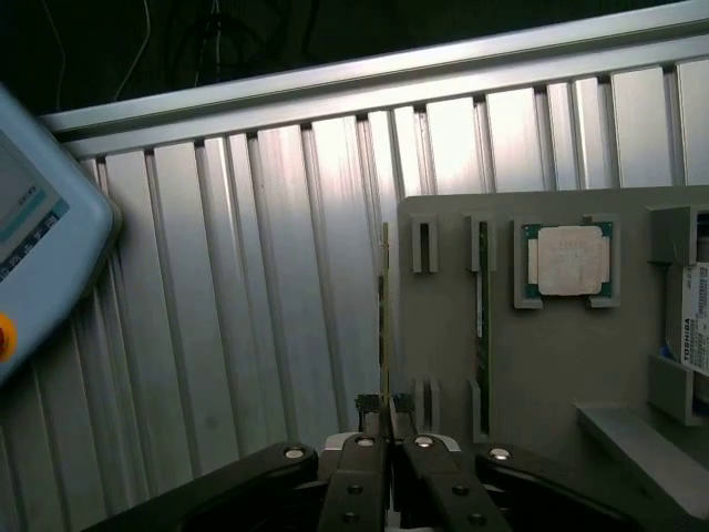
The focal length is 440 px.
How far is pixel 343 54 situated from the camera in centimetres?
111.7

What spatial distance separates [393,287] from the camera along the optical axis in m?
0.306

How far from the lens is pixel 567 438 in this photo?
29.2 cm

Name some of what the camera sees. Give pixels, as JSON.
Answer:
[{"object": "ram", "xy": [382, 298]}]

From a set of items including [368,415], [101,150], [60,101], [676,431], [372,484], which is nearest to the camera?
[372,484]

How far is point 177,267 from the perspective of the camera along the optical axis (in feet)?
1.069

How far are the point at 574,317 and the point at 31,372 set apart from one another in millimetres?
408

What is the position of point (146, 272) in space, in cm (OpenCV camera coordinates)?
(-15.6, 0.0, 32.9)

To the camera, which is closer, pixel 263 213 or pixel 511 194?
pixel 511 194

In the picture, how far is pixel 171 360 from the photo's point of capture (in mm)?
331

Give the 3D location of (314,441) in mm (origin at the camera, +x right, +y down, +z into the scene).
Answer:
(-29, 126, 322)

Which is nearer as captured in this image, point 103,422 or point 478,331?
point 478,331

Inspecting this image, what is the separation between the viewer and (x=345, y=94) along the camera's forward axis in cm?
30.3

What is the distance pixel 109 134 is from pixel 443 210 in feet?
0.834

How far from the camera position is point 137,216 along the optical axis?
0.326m

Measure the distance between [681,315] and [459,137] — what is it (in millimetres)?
174

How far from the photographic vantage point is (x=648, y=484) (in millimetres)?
209

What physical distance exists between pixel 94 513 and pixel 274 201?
0.291 metres
